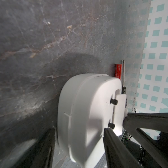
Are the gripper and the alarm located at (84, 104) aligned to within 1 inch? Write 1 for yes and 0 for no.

0

